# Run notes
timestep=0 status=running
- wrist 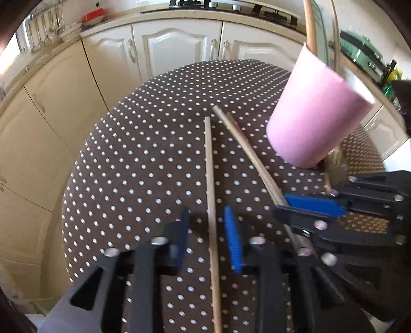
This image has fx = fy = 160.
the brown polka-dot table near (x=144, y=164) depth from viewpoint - 5.7 in
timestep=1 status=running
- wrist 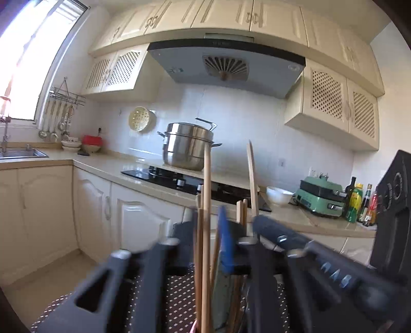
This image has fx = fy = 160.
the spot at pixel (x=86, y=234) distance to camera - 31.1 in
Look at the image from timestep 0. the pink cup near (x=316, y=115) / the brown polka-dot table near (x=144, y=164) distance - 6.3 in
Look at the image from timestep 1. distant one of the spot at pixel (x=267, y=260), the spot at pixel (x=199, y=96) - the spot at pixel (x=199, y=96)
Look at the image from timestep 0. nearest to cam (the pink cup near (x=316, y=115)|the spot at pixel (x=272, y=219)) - the pink cup near (x=316, y=115)
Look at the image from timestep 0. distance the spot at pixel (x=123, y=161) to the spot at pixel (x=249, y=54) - 24.1 in
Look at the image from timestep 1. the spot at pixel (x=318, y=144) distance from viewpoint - 40.0 in
